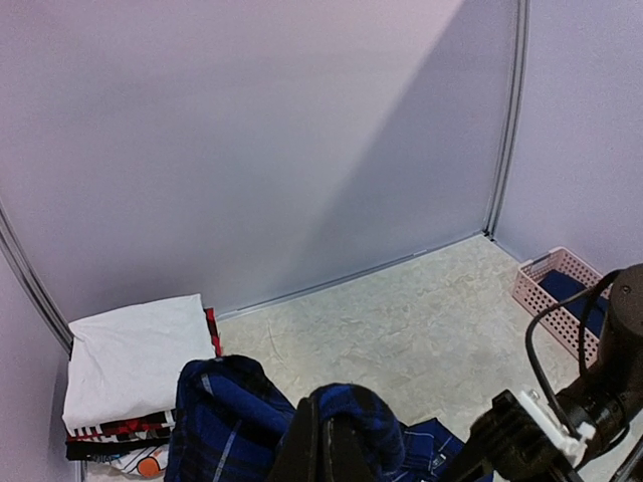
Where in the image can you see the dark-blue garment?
(575, 290)

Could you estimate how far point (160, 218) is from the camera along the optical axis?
1.924 ft

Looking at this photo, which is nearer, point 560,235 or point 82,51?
point 82,51

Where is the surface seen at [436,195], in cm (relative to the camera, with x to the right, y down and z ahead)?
(30.0, -10.3, 83.5)

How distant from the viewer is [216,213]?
0.629 m

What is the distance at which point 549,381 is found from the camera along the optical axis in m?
0.528

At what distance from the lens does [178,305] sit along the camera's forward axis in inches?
21.70

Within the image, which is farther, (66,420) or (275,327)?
(275,327)

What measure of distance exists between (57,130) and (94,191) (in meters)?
0.129

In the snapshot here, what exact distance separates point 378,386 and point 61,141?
2.295 feet

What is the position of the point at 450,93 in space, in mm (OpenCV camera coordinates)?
(299, -323, 694)

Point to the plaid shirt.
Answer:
(226, 412)

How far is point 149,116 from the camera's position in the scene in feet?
1.604

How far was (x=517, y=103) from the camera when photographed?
0.766m

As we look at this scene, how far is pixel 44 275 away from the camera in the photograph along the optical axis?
53.1 cm

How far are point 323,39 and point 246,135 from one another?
218mm

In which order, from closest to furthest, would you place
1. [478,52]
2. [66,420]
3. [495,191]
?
1. [66,420]
2. [478,52]
3. [495,191]

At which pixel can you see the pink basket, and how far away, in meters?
[548,279], 0.730 meters

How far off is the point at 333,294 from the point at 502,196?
59.4cm

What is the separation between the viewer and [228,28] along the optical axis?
465 millimetres
